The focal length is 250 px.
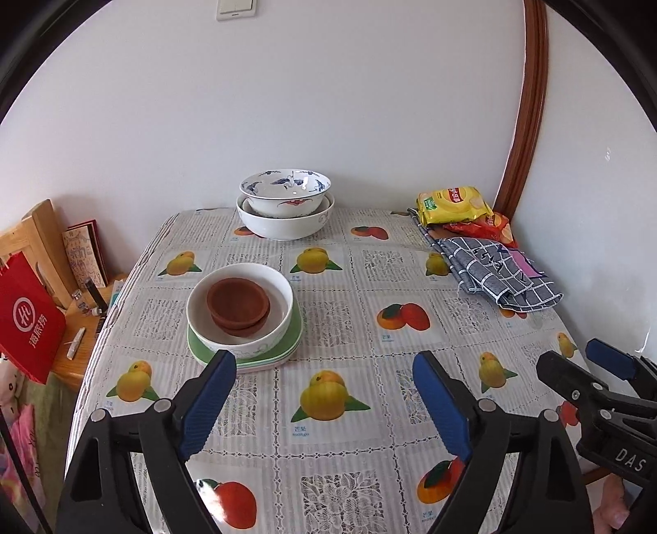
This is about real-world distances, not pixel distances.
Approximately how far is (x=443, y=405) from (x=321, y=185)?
0.495 metres

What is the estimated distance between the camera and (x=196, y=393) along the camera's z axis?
7.6cm

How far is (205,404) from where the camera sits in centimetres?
7.7

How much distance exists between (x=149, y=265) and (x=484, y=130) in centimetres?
89.5

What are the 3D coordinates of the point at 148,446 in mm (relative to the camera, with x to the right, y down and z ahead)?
(-51, 47, 49)

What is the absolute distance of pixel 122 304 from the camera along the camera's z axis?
328 mm

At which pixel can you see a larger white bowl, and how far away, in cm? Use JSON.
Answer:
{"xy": [288, 226], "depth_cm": 42.5}

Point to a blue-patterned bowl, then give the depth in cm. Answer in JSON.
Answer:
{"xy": [286, 191], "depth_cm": 54.1}

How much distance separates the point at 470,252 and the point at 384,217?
0.232 m

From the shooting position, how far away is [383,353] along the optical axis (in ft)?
1.038

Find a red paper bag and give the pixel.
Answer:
[27,325]

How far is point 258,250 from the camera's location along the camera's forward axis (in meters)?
0.455

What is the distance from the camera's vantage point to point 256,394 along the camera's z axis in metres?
0.261

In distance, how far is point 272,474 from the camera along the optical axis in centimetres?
19.4

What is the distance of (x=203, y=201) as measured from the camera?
561 mm

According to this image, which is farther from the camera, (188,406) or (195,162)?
(195,162)

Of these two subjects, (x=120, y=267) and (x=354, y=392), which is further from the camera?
(x=120, y=267)

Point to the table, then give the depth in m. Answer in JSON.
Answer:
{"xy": [329, 312], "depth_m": 0.358}

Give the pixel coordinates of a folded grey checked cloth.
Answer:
(499, 273)

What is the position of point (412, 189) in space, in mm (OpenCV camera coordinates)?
(238, -261, 618)

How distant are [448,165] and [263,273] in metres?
0.592

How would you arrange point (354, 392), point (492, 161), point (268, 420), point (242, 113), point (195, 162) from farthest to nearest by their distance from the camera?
point (492, 161)
point (195, 162)
point (242, 113)
point (354, 392)
point (268, 420)

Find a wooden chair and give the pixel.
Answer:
[37,234]
